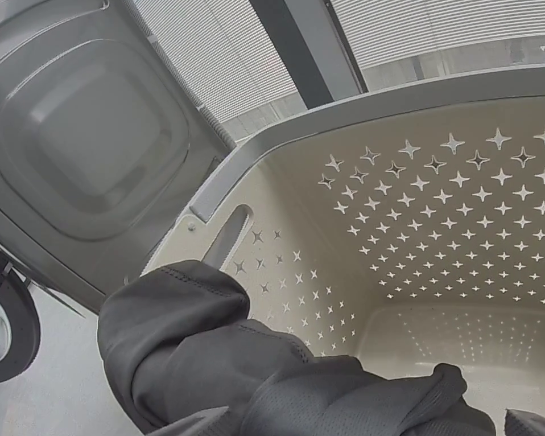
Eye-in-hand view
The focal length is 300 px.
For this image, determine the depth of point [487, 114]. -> 19.6 centimetres
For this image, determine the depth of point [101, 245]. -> 41.8 centimetres
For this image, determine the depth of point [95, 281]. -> 40.3 centimetres
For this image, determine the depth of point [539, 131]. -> 17.3 centimetres
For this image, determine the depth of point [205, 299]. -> 20.3 centimetres
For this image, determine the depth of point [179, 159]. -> 53.0 centimetres
